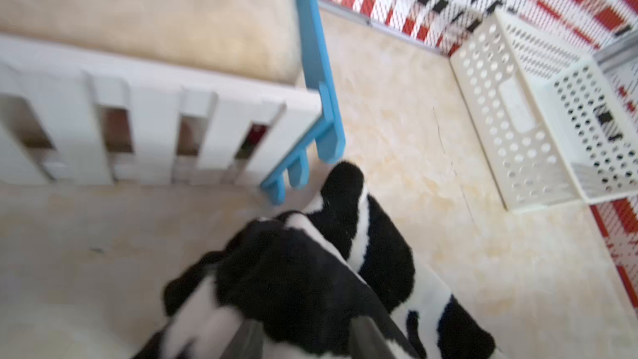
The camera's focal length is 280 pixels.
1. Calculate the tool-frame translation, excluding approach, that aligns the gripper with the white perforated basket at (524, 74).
Right by 0.269 meters, up by 0.040 meters
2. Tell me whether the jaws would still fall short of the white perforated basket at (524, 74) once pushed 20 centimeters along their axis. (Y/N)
Y
